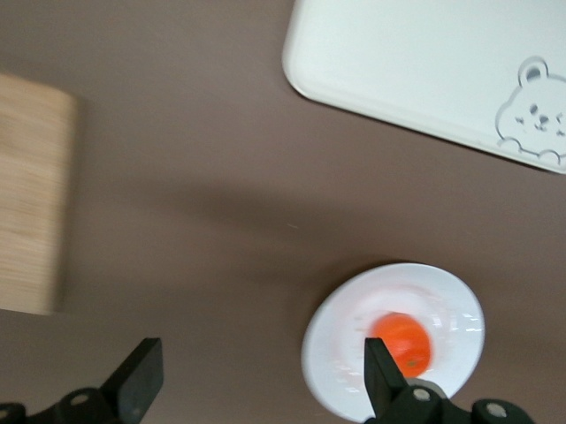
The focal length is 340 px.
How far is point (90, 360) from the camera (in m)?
0.407
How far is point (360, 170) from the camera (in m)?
0.390
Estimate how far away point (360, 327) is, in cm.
43.9
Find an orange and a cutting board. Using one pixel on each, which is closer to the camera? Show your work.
Orange: at (405, 337), depth ≈ 41.8 cm
Cutting board: at (38, 114), depth ≈ 32.7 cm
Compare the depths: 32.7 < 41.8
Closer to the camera: cutting board
